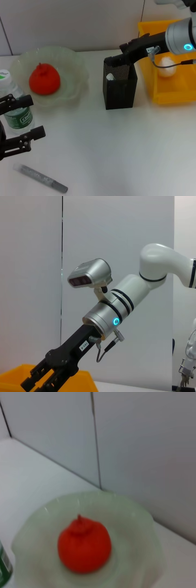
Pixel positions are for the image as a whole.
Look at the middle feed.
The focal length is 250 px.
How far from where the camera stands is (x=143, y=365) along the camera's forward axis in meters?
0.856

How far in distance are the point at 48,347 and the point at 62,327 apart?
0.106m

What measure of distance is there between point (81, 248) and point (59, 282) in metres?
0.148

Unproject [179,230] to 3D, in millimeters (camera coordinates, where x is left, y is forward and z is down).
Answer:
(-798, 2477, -617)

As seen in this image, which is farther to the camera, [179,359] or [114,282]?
[179,359]

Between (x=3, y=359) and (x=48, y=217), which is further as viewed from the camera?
(x=48, y=217)

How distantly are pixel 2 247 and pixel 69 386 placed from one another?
385 millimetres

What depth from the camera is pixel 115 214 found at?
88.1 centimetres

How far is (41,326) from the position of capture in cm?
81.0

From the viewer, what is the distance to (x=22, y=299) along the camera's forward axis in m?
0.715

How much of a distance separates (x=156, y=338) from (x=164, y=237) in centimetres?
33.9

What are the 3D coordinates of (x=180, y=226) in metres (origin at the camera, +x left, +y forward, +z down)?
(-0.804, 2.473, -0.664)

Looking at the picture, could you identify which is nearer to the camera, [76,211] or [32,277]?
[32,277]

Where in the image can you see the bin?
(8, 381)

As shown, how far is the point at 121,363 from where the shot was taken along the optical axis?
0.876 m

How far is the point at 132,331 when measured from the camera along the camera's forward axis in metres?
0.863

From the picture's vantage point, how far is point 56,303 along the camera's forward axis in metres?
0.902

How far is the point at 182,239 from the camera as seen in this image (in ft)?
8.117
